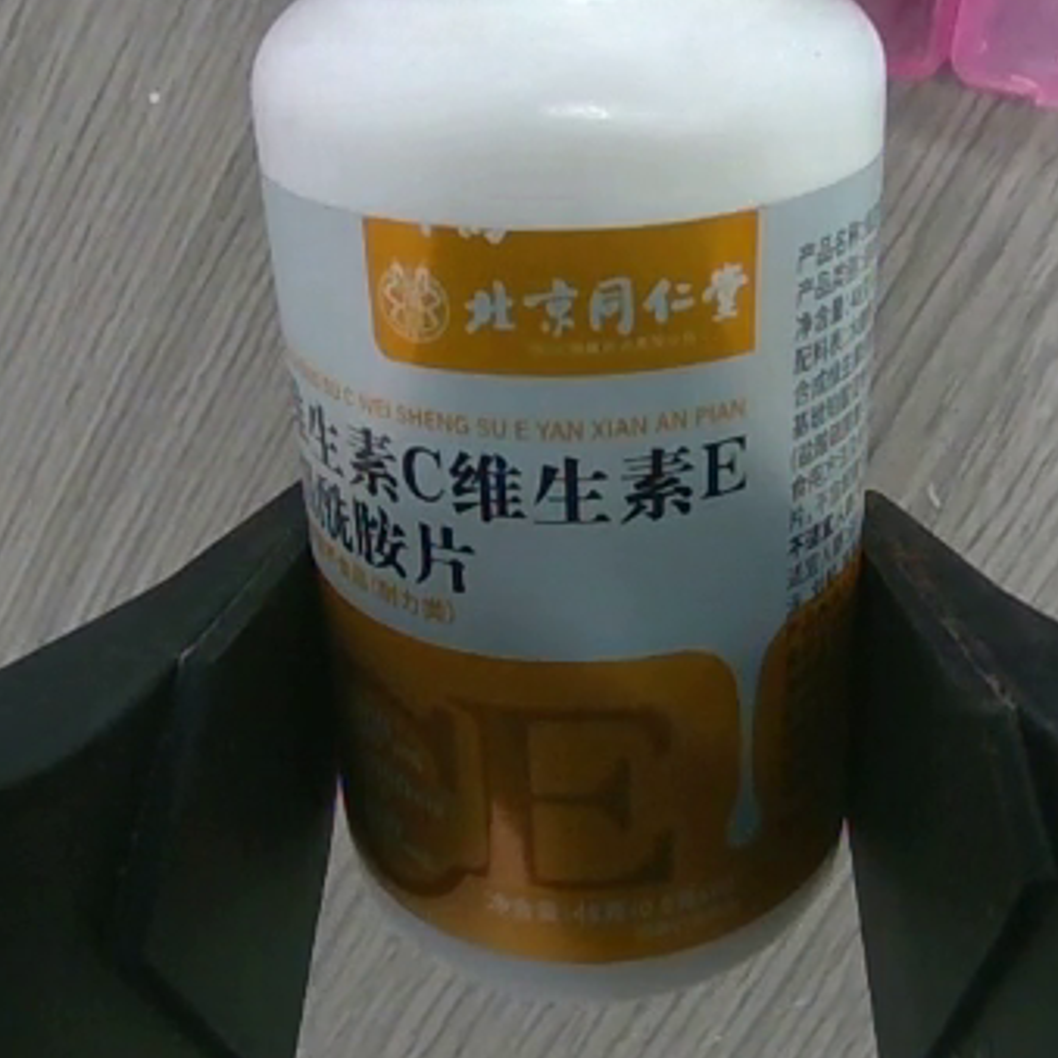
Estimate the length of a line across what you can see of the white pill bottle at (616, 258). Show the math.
True size ≈ 4.5 cm
Edge pixels: (280, 311), (879, 217)
Size in the image = √((879 - 280)² + (311 - 217)²) = 606 px
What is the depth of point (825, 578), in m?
0.108
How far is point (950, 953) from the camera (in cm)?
9.3
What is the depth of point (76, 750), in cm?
7.2
